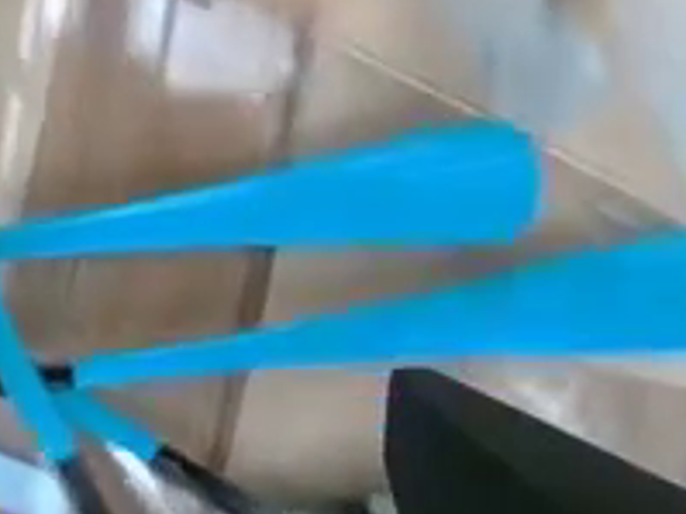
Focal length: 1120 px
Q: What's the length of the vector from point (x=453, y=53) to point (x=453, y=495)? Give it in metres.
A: 0.109
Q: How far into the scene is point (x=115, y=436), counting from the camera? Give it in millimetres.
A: 185
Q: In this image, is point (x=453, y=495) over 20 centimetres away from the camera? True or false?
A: False
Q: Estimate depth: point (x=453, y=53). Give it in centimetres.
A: 19.0
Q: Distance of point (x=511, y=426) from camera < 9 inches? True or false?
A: True
